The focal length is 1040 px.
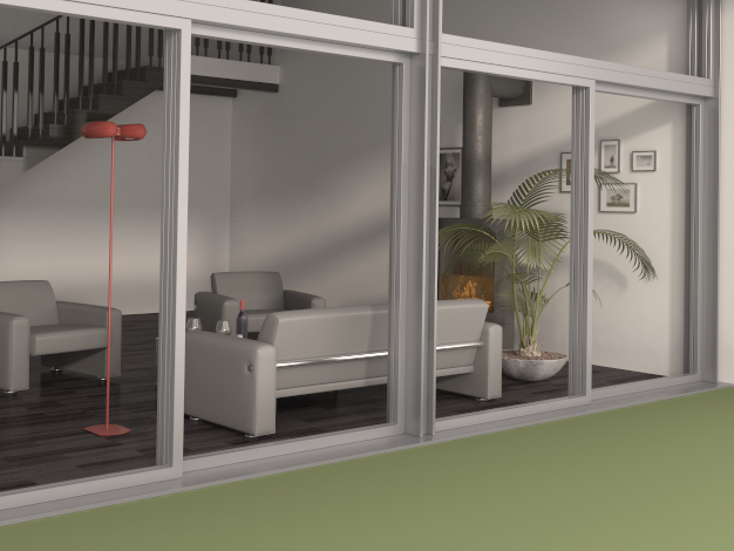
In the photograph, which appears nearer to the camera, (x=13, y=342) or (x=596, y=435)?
(x=596, y=435)

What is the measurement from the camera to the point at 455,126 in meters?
10.2

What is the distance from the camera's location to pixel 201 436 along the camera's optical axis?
19.7 feet

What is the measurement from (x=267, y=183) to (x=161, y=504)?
818 centimetres

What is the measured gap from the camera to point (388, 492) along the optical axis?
4945mm

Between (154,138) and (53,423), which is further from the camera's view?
(154,138)

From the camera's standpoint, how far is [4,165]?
10.2m

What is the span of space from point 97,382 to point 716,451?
169 inches

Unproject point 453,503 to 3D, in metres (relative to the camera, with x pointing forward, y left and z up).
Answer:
(4.80, -0.39, -1.02)

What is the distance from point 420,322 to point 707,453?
1.73 metres

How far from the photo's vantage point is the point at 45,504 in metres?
4.55

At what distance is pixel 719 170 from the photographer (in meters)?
8.04

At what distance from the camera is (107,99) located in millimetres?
10858

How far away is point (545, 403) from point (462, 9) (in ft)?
15.5

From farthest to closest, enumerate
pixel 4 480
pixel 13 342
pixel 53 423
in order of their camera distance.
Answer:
pixel 13 342 > pixel 53 423 > pixel 4 480

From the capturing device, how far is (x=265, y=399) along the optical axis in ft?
19.4

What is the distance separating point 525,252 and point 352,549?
229 inches

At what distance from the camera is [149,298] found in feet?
41.0

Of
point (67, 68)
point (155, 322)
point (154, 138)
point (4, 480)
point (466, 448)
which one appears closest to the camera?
point (4, 480)

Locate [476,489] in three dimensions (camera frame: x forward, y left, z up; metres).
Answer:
(5.05, -0.52, -1.01)

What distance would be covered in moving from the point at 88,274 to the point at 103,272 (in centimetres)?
19

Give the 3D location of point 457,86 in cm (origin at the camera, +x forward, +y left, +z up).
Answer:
(1017, -90, 187)
